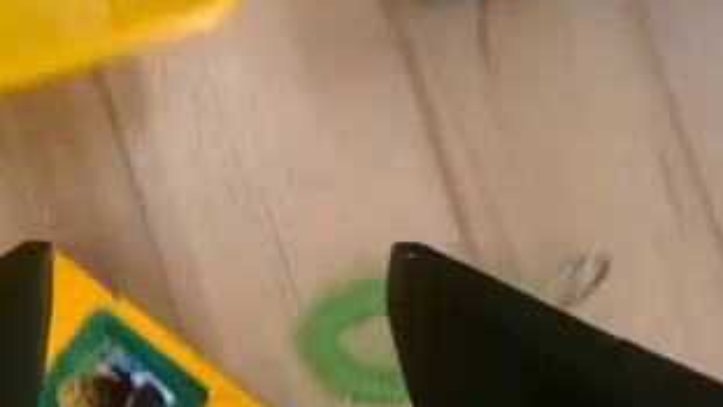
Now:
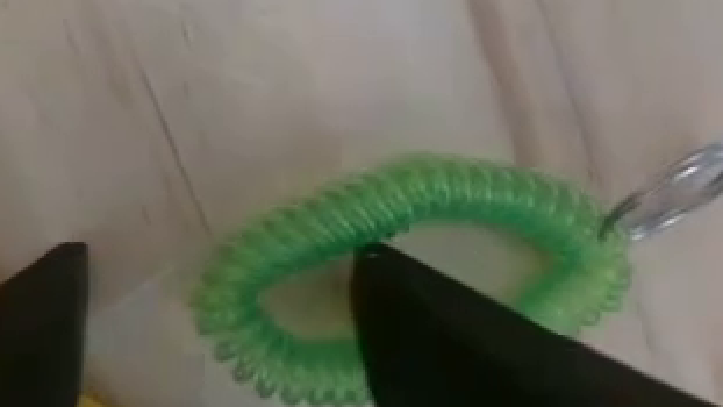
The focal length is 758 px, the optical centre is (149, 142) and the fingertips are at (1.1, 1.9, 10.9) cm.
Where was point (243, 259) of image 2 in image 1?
[321, 313]
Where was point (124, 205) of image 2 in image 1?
[252, 282]
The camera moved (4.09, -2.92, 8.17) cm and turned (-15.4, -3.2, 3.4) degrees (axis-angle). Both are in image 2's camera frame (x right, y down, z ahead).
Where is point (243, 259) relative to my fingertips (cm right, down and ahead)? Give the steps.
In image 1: (321, 313)
Lens distortion: small
Without the rotation = (321, 313) rotated by (15.4, 3.2, -3.4) degrees = (366, 96)
Disparity in y = 96 − 259 = -163 px
Pixels from centre = 96 − 142 = -46 px
Depth = (focal length × move down − pixels from centre × move ahead) / disparity = (758 × (-2.92) − (-46) × 8.17) / (-163) = (-2213.36 − (-375.82)) / (-163) = -1837.54 / (-163) = 11.3 cm
Right of the camera = (x − centre x) × depth / focal length = (243 − 149) × 11.3 / 758 = 1.4 cm
Down from the camera = (y − centre y) × depth / focal length = (259 − 142) × 11.3 / 758 = 1.7 cm
Offset = (right, down, depth) − fingertips = (1.4, 1.7, 11.3) − (1.1, 1.9, 10.9) = (0.3, -0.2, 0.4) cm
Between the fingers? yes
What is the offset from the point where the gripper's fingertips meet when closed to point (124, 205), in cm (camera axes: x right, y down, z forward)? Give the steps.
In image 1: (252, 282)
Lens distortion: small
Without the rotation = (252, 282) rotated by (15.4, 3.2, -3.4) degrees = (296, 69)
Disparity in x = 296 − 124 = 172 px
Pixels from centre = 296 − 149 = 147 px
Depth = (focal length × move right − pixels from centre × move ahead) / disparity = (758 × 4.09 − 147 × 8.17) / 172 = (3100.22 − 1200.99) / 172 = 1899.23 / 172 = 11.0 cm
Right of the camera = (x − centre x) × depth / focal length = (124 − 149) × 11.0 / 758 = -0.4 cm
Down from the camera = (y − centre y) × depth / focal length = (205 − 142) × 11.0 / 758 = 0.9 cm
Offset = (right, down, depth) − fingertips = (-0.4, 0.9, 11.0) − (1.1, 1.9, 10.9) = (-1.5, -1.0, 0.1) cm
Between the fingers? yes
